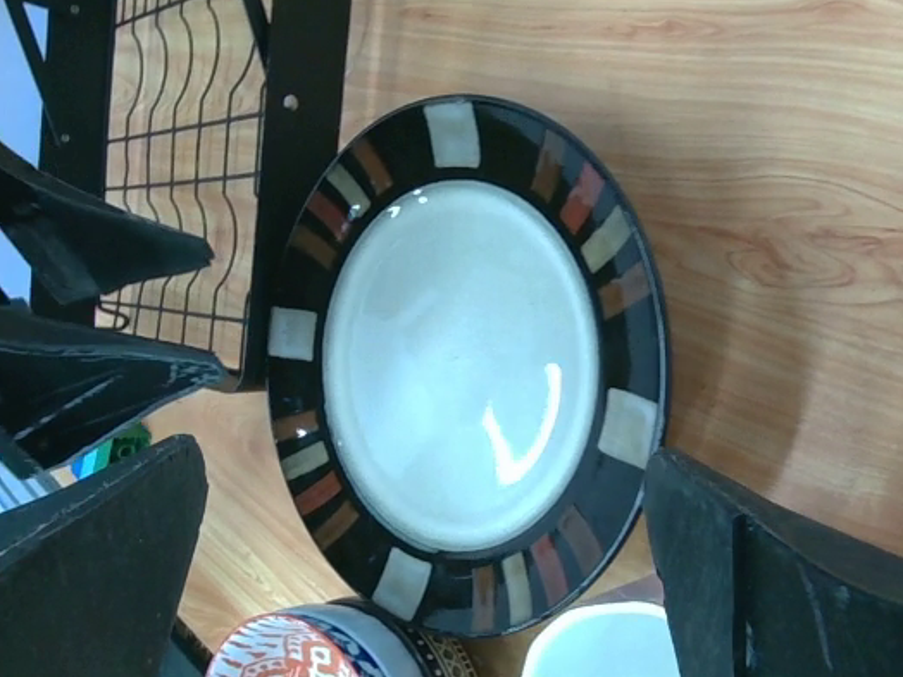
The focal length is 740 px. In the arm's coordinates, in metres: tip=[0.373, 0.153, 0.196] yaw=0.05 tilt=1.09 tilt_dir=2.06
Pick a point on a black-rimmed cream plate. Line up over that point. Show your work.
Black-rimmed cream plate: pixel (466, 383)
Going straight down, the gripper lands at: (734, 428)
Error right in the picture ≈ -0.099 m
Error up in the picture ≈ 0.020 m
Picture right, in the arm's axes = (cos(yaw), sin(yaw)) = (cos(0.05), sin(0.05)) = (0.999, 0.050)
Picture up, in the arm's axes = (-sin(yaw), cos(yaw)) = (-0.050, 0.999)
Move = error right × picture right + error up × picture up = -0.099 × (0.999, 0.050) + 0.020 × (-0.050, 0.999) = (-0.100, 0.015) m
Target = tip + move = (0.373, 0.153) + (-0.100, 0.015) = (0.273, 0.168) m
Length of the move = √((-0.100)² + 0.015²) = 0.101 m
Lined up before the move (within 0.02 m)? 0.101 ≥ 0.02, so no
